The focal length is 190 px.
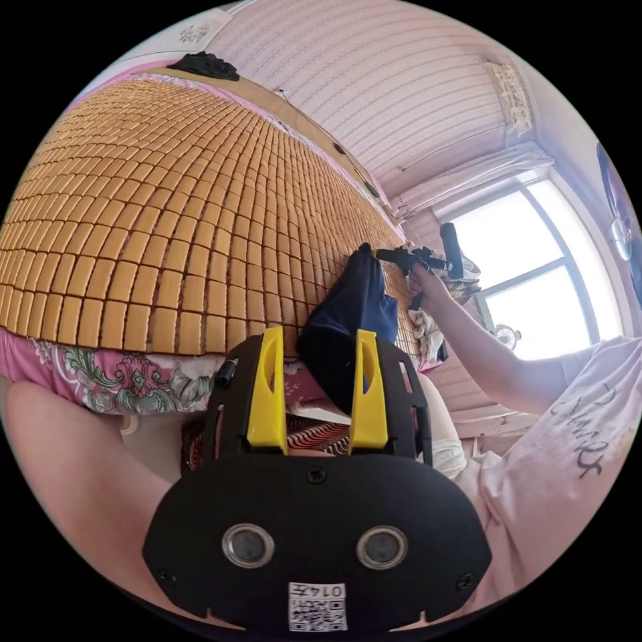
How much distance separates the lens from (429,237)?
171.8 cm

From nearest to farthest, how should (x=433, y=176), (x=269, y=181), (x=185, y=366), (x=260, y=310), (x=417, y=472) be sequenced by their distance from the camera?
(x=417, y=472) < (x=185, y=366) < (x=260, y=310) < (x=269, y=181) < (x=433, y=176)

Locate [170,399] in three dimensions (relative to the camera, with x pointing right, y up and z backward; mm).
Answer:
(-139, -64, -129)

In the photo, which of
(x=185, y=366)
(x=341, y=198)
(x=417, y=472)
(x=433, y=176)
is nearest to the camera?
(x=417, y=472)

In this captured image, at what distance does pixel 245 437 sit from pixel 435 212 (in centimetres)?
243.1

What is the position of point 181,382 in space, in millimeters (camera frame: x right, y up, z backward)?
(-123, -47, -131)

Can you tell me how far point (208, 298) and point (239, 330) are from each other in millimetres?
43

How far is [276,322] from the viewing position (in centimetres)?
21.0

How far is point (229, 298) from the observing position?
174mm

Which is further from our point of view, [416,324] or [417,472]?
[416,324]

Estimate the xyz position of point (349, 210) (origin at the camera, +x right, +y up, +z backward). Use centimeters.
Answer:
(8.5, 38.5, -54.4)

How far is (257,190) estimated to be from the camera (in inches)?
9.79

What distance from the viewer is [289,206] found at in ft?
0.996

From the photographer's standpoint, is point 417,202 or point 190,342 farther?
point 417,202

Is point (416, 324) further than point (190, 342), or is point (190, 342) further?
point (416, 324)

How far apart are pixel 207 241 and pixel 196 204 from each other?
0.059 metres

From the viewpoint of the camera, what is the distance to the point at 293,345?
220 millimetres

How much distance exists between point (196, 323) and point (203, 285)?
1.50 inches

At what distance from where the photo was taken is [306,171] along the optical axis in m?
0.427

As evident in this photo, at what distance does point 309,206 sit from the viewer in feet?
1.197

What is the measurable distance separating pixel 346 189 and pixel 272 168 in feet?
1.396

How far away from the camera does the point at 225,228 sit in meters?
0.190

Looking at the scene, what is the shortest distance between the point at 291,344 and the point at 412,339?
0.492m
